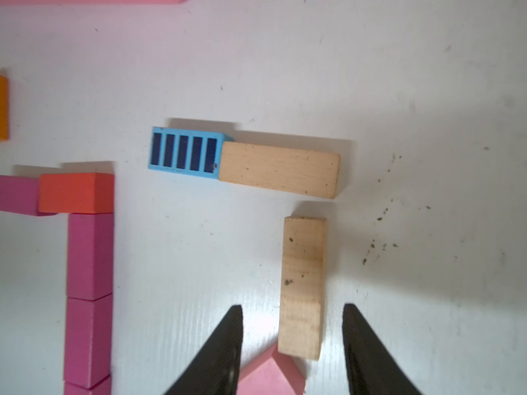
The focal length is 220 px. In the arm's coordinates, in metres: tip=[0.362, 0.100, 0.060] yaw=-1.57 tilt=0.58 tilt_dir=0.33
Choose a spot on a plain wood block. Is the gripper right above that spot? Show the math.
Plain wood block: at (303, 274)
Where the gripper would land: (302, 292)
Offset right in the image ≈ 0.001 m
Offset up in the image ≈ 0.010 m
Image right, in the arm's axes = (cos(yaw), sin(yaw)) = (cos(-1.57), sin(-1.57)) = (0.001, -1.000)
Image up, in the arm's axes = (-sin(yaw), cos(yaw)) = (1.000, 0.001)
Move = offset right · image right + offset up · image up = 0.001 · (0.001, -1.000) + 0.010 · (1.000, 0.001) = (0.010, -0.001) m
Target = tip + move = (0.362, 0.100) + (0.010, -0.001) = (0.372, 0.099) m
Distance to move = √(0.010² + (-0.001)²) = 0.010 m
Lined up (within 0.02 m)? 0.010 < 0.02, so yes
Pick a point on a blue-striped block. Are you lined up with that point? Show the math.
Blue-striped block: at (184, 151)
Where the gripper would land: (302, 292)
Offset right in the image ≈ -0.078 m
Offset up in the image ≈ 0.080 m
Image right, in the arm's axes = (cos(yaw), sin(yaw)) = (cos(-1.57), sin(-1.57)) = (0.001, -1.000)
Image up, in the arm's axes = (-sin(yaw), cos(yaw)) = (1.000, 0.001)
Move = offset right · image right + offset up · image up = -0.078 · (0.001, -1.000) + 0.080 · (1.000, 0.001) = (0.080, 0.078) m
Target = tip + move = (0.362, 0.100) + (0.080, 0.078) = (0.442, 0.178) m
Distance to move = √(0.080² + 0.078²) = 0.112 m
Lined up (within 0.02 m)? 0.112 ≥ 0.02, so no
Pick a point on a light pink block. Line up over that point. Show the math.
Light pink block: at (272, 374)
Where the gripper would land: (302, 292)
Offset right in the image ≈ -0.020 m
Offset up in the image ≈ -0.050 m
Image right, in the arm's axes = (cos(yaw), sin(yaw)) = (cos(-1.57), sin(-1.57)) = (0.001, -1.000)
Image up, in the arm's axes = (-sin(yaw), cos(yaw)) = (1.000, 0.001)
Move = offset right · image right + offset up · image up = -0.020 · (0.001, -1.000) + (-0.050) · (1.000, 0.001) = (-0.050, 0.020) m
Target = tip + move = (0.362, 0.100) + (-0.050, 0.020) = (0.312, 0.120) m
Distance to move = √((-0.050)² + 0.020²) = 0.054 m
Lined up to begin with (within 0.02 m)? 0.054 ≥ 0.02, so no
